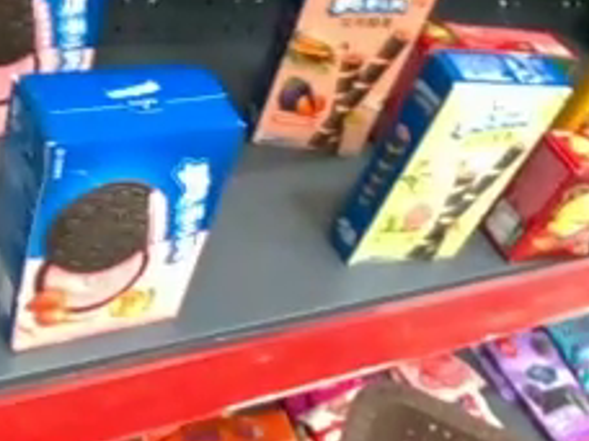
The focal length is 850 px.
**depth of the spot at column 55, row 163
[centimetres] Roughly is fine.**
Approx. 35 cm.

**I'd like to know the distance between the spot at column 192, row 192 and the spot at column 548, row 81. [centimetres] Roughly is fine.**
Approx. 23 cm.

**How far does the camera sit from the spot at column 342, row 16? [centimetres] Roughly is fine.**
Approx. 57 cm.

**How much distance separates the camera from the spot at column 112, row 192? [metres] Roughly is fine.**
Approx. 0.38 m.

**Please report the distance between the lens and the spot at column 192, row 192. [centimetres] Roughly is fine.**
Approx. 40 cm.

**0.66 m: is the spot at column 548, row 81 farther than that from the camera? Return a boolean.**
False

